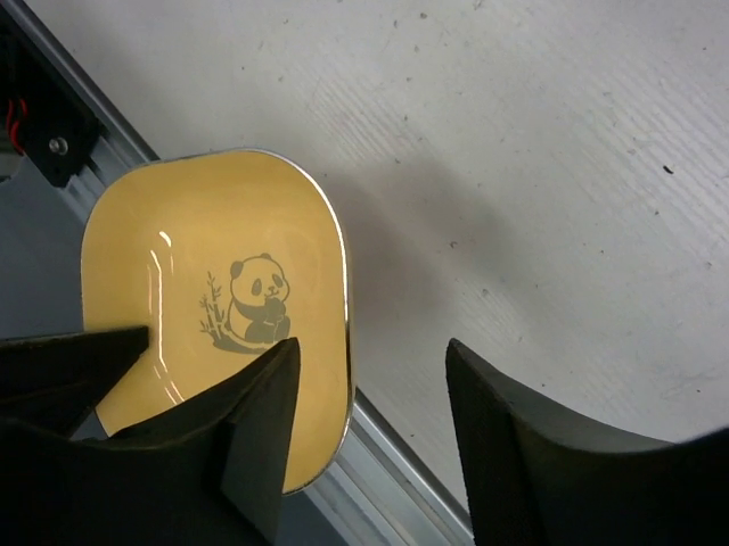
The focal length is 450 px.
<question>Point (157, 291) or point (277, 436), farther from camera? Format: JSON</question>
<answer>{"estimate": "point (157, 291)"}</answer>
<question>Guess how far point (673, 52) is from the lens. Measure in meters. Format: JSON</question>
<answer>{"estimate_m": 0.198}</answer>
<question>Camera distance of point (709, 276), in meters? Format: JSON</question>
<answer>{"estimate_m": 0.212}</answer>
